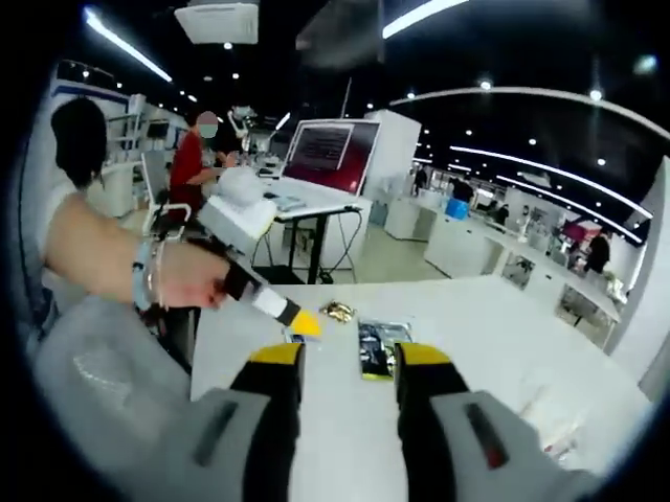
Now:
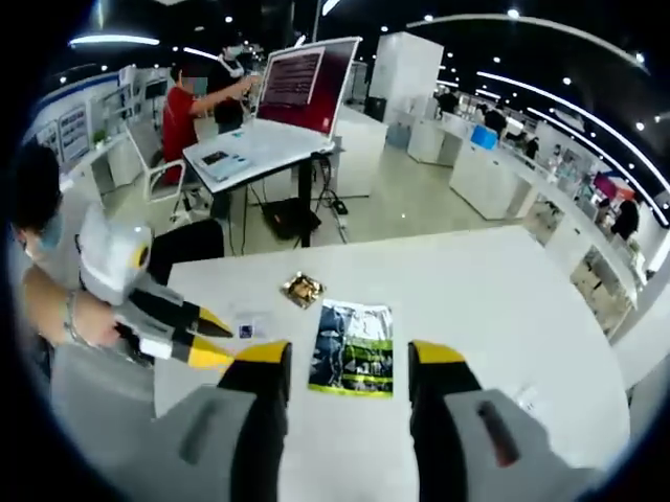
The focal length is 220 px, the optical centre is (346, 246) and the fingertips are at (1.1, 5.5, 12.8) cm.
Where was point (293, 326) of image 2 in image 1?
[337, 335]
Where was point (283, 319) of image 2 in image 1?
[326, 330]
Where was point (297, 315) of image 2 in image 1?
[338, 328]
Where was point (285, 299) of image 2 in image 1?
[325, 317]
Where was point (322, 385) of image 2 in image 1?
[373, 373]
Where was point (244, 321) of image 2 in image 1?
[294, 331]
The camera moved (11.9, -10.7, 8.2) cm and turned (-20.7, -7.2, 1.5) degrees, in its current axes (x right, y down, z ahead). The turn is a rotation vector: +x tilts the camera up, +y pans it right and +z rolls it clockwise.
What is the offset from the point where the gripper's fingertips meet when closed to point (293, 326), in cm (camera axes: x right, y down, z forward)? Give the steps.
Match in image 1: (337, 335)
Lens distortion: small
Without the rotation = (337, 335) rotated by (20.7, 7.2, -1.5) degrees = (366, 251)
Disparity in y = 251 - 326 = -75 px
Pixels from centre = 251 - 246 = 5 px
Depth = (focal length * move down - pixels from centre * move ahead) / disparity = (220 * (-10.7) - 5 * 8.2) / (-75) = (-2354 - 41) / (-75) = -2395 / (-75) = 31.9 cm
Right of the camera: about -8.2 cm
Down from the camera: about 12.5 cm
Offset = (right, down, depth) - fingertips = (-8.2, 12.5, 31.9) - (1.1, 5.5, 12.8) = (-9.3, 7.0, 19.1) cm
Would the fingertips close on that exact spot? no
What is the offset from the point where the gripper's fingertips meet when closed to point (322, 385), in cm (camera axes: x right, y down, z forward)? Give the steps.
Match in image 1: (373, 373)
Lens distortion: significant, but it mostly cancels in the depth
Without the rotation = (373, 373) rotated by (20.7, 7.2, -1.5) degrees = (399, 283)
Disparity in y = 283 - 385 = -102 px
Pixels from centre = 283 - 246 = 37 px
Depth = (focal length * move down - pixels from centre * move ahead) / disparity = (220 * (-10.7) - 37 * 8.2) / (-102) = (-2354 - 303.4) / (-102) = -2657.4 / (-102) = 26.1 cm
Right of the camera: about -3.3 cm
Down from the camera: about 19.4 cm
Offset = (right, down, depth) - fingertips = (-3.3, 19.4, 26.1) - (1.1, 5.5, 12.8) = (-4.4, 13.9, 13.3) cm
Would the fingertips close on that exact spot? no
